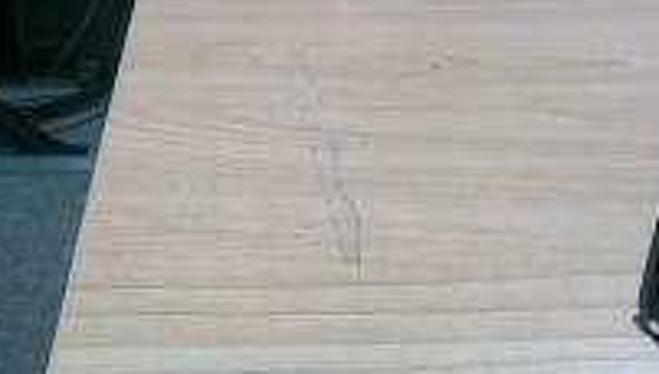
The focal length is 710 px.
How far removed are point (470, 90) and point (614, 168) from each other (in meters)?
0.07

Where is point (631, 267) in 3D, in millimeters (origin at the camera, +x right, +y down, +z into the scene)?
(97, 26, 249)

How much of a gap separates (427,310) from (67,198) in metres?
1.05

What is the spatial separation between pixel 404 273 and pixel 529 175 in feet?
0.27

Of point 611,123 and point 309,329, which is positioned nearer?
point 309,329

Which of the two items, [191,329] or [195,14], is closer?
[191,329]

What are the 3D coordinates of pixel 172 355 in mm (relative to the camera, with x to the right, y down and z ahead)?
(-43, 46, 193)

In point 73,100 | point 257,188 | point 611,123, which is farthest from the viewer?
point 73,100

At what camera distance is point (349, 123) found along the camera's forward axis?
303 millimetres

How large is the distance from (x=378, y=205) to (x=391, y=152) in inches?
1.41

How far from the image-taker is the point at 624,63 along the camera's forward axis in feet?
1.22

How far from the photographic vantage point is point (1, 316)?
0.92 metres

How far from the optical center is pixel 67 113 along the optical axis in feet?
4.41

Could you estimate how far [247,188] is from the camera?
26.0 centimetres

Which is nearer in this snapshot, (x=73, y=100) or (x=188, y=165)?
(x=188, y=165)

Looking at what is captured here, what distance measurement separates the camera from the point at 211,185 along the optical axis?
259 mm

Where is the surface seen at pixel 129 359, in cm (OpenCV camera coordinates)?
(-5.4, 4.7, 19.0)

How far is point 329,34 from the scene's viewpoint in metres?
0.37

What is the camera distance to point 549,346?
215 mm

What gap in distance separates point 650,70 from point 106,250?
0.918ft

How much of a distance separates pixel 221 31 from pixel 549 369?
0.758 feet

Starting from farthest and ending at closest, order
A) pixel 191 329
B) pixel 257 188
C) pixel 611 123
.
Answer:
pixel 611 123 → pixel 257 188 → pixel 191 329

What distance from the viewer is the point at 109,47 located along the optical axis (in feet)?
4.55
